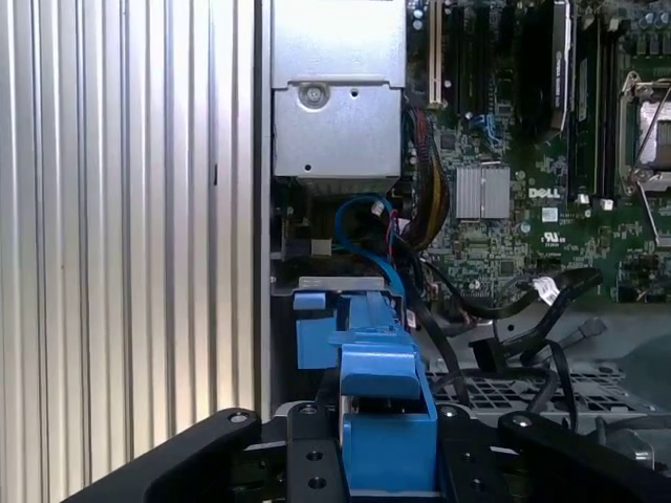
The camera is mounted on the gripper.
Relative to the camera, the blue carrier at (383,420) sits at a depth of 0.104 metres.
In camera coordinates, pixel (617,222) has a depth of 0.344 metres.
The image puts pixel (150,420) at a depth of 0.378 metres.
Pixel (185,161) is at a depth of 0.371 metres.
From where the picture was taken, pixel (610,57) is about 0.333 metres away.
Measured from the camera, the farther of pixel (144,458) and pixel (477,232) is pixel (477,232).
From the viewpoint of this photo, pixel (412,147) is 0.313 metres away.
